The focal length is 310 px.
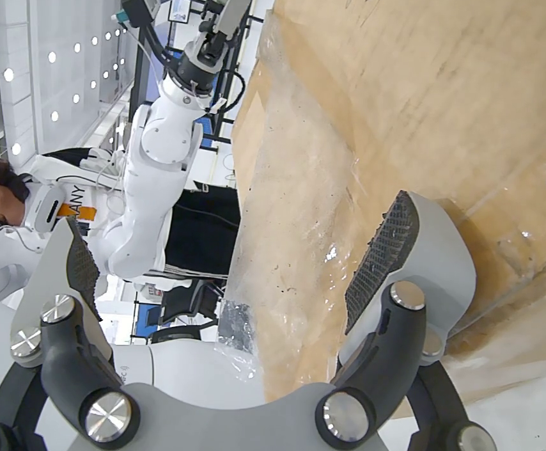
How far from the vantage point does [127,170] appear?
0.514 m

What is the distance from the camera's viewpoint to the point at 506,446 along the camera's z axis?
0.669 ft

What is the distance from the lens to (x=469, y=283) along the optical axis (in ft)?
0.269

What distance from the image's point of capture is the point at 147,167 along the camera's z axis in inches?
19.56

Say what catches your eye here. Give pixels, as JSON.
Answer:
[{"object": "taped box", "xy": [463, 75]}]

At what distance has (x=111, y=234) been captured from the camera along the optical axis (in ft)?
2.064

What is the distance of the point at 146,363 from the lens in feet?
1.493
